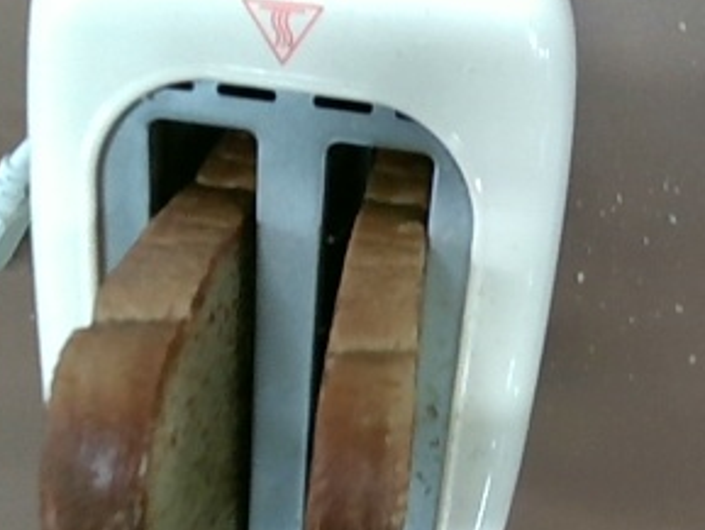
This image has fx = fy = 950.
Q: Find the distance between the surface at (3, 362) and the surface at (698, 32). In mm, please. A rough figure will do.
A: 327 millimeters
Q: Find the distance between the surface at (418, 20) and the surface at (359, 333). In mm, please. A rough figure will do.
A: 70 millimeters
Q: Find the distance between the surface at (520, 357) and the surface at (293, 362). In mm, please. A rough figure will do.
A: 58 millimeters
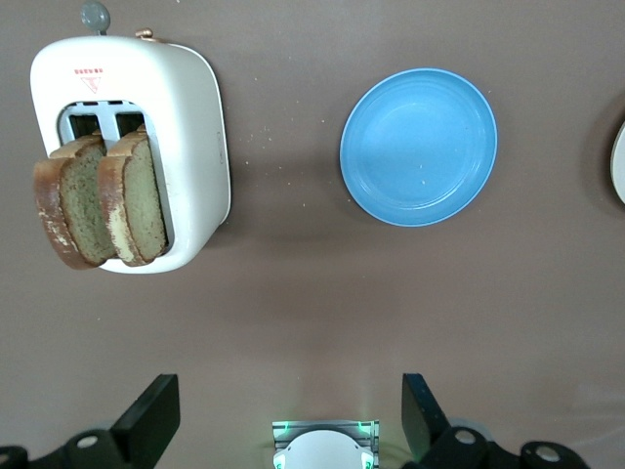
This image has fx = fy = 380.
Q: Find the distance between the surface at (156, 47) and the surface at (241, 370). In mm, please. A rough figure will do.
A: 504 millimeters
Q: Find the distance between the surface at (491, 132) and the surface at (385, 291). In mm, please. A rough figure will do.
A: 267 millimeters
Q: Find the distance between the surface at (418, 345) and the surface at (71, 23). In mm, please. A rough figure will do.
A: 653 millimeters
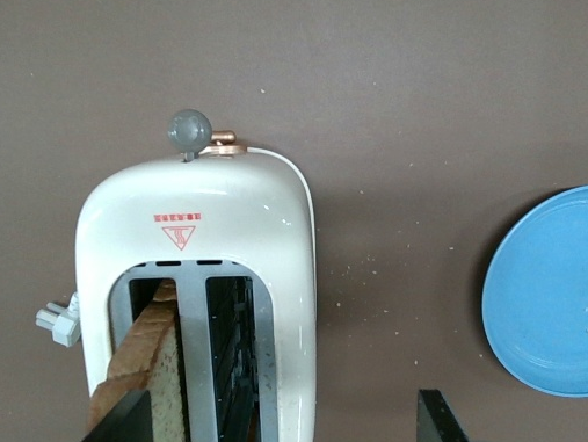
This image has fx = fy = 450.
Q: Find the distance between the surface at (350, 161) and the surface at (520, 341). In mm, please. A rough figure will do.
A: 232 millimeters
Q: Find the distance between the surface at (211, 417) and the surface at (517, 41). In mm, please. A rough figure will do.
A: 368 millimeters
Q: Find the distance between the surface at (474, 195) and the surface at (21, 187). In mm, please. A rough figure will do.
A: 396 millimeters
